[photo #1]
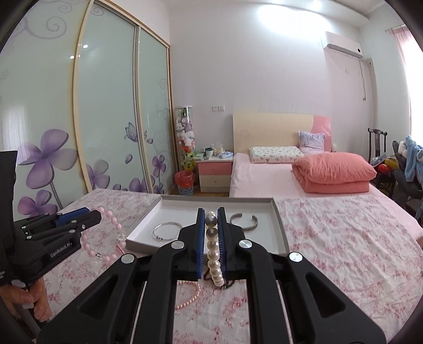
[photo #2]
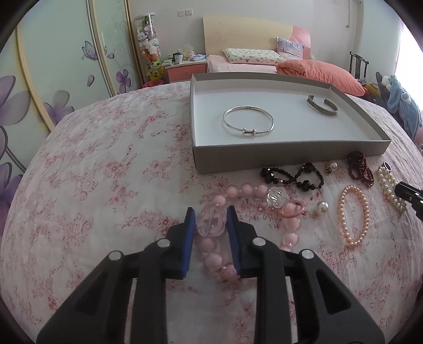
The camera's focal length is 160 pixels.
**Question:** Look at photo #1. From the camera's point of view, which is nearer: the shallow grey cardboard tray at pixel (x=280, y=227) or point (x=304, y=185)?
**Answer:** shallow grey cardboard tray at pixel (x=280, y=227)

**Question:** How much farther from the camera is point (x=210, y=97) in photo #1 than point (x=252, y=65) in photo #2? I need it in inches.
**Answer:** 32.1

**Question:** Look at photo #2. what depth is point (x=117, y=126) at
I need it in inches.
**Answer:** 8.9

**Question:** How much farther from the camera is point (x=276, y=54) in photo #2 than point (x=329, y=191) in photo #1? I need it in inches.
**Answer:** 16.8

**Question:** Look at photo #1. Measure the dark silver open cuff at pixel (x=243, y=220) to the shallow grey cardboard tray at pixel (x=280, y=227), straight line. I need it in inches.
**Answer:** 3.9

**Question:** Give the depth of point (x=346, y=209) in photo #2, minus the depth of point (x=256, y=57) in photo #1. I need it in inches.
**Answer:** -68.0

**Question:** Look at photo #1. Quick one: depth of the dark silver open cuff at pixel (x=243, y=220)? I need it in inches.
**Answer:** 15.0

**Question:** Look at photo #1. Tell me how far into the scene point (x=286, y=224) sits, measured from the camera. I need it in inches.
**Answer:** 13.7

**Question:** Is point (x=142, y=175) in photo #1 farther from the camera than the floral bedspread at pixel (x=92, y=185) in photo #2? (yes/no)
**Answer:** yes

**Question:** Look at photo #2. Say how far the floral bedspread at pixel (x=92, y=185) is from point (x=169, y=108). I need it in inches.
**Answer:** 6.5

